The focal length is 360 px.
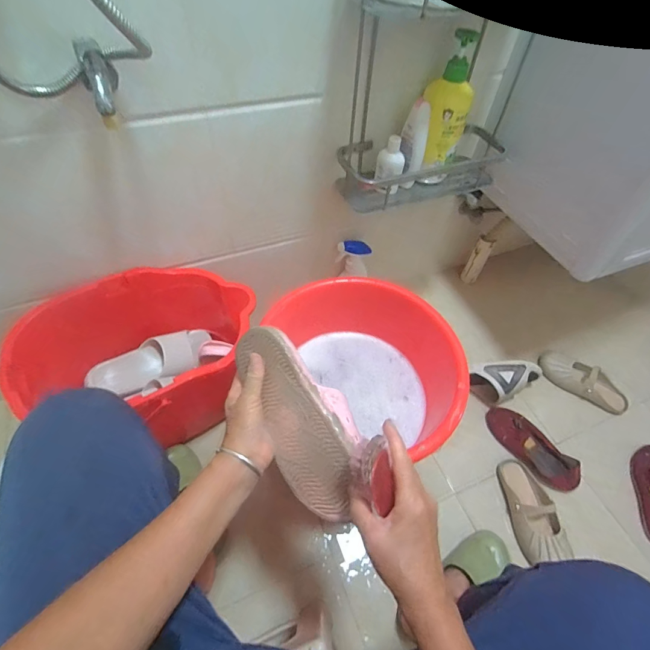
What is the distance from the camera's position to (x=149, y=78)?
0.521 m

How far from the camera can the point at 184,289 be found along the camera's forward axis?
0.833 metres

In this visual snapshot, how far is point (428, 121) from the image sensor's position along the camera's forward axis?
0.663 metres

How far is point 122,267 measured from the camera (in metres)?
0.720

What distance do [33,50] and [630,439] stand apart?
135.4cm

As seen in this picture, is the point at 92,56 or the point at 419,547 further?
the point at 92,56

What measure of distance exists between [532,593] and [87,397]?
20.78 inches

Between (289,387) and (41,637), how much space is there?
0.870ft

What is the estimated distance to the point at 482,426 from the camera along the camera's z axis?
34.72 inches

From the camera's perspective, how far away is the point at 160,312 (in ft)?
2.701

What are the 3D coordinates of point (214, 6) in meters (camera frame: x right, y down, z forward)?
(-0.152, -0.439, 0.502)

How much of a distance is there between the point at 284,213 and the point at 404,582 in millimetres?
693

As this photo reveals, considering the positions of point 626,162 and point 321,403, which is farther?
point 626,162

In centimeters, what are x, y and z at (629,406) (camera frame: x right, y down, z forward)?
(79.3, 21.1, 94.6)

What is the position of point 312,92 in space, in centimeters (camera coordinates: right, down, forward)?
(-2.2, -40.1, 62.8)

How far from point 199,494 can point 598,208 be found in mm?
792

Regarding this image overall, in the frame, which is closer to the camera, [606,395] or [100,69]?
[100,69]

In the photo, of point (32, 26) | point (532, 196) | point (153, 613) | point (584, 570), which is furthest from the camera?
point (532, 196)

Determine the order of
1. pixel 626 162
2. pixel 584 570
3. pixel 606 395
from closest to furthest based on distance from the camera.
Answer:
pixel 584 570 → pixel 626 162 → pixel 606 395

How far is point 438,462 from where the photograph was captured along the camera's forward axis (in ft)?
2.789

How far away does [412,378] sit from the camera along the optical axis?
752 millimetres

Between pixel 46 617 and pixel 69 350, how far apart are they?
0.542m

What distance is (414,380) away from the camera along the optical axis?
2.462ft
